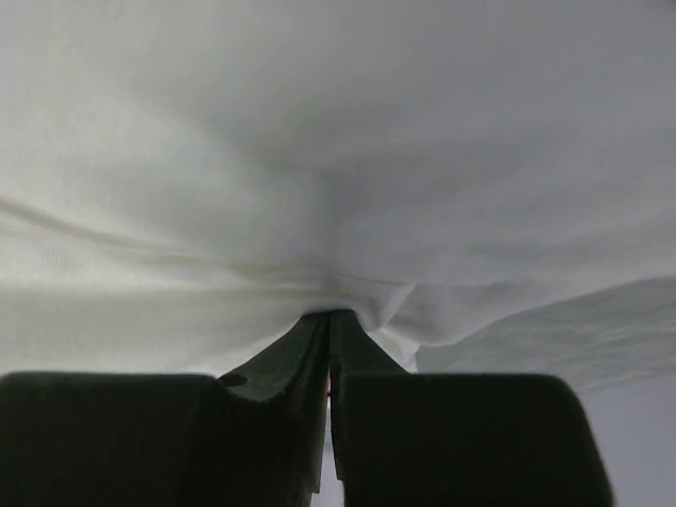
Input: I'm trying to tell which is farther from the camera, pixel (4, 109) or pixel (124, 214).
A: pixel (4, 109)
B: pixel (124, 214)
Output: B: pixel (124, 214)
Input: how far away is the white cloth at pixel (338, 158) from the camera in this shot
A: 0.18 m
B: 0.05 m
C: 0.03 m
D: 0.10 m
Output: D: 0.10 m
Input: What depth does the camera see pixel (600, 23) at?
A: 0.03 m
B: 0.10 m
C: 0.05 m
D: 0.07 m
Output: D: 0.07 m
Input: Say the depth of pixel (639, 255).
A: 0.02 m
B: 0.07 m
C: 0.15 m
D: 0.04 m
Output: C: 0.15 m
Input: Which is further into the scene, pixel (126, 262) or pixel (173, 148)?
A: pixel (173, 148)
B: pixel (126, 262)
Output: B: pixel (126, 262)
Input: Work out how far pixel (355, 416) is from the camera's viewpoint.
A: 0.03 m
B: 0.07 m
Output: A: 0.03 m
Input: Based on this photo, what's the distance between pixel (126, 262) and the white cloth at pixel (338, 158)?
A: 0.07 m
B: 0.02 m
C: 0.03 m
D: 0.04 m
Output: A: 0.07 m
